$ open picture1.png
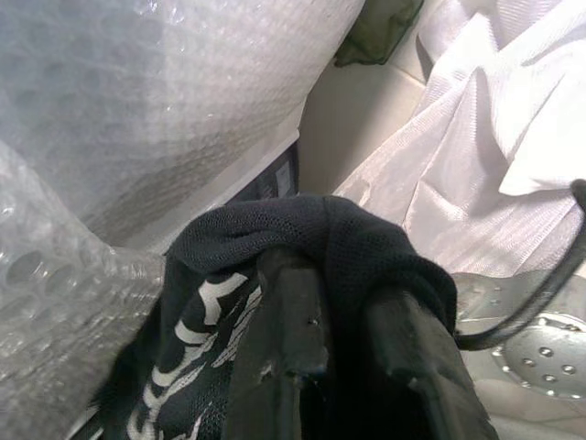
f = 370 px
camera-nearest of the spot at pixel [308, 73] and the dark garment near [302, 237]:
the dark garment near [302, 237]
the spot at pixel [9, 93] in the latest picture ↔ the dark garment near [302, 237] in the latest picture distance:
0.073 meters
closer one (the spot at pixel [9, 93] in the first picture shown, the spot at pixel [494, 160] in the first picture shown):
the spot at pixel [9, 93] in the first picture shown
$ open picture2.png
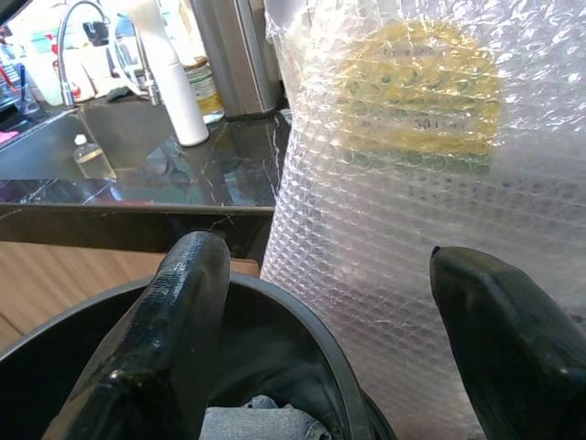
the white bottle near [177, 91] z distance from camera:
0.625 meters
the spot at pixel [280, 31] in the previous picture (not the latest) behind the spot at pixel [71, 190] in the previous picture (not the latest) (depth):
0.062 meters
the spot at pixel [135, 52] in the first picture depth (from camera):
0.105 meters
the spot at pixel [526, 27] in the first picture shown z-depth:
0.290 meters
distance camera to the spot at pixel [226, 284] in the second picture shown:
0.099 meters
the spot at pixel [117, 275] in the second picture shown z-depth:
0.661 meters
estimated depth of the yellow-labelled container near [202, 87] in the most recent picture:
0.686 meters
